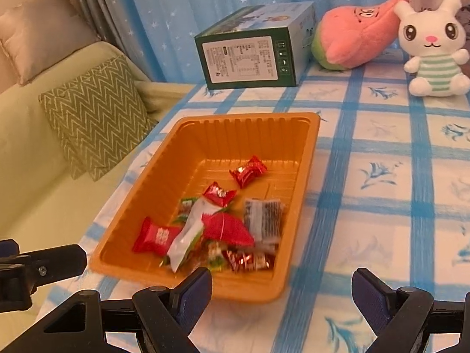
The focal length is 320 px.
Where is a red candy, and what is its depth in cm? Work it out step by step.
Position in the image: (255, 168)
Opposite edges: (235, 180), (261, 162)
Apparent size = sqrt((261 - 235)^2 + (180 - 162)^2) = 32 px
True size: about 4.4 cm
Distance from the camera = focal length * true size / apparent size = 320 * 4.4 / 32 = 44.0 cm
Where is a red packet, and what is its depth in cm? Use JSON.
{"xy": [217, 195], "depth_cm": 40.5}
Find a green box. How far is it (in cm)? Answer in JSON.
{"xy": [260, 44], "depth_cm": 56.8}
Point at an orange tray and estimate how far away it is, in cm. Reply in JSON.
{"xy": [200, 149], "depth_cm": 48.0}
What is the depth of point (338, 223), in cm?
36.8
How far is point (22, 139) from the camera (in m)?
0.94
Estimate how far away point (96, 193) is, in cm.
105.0
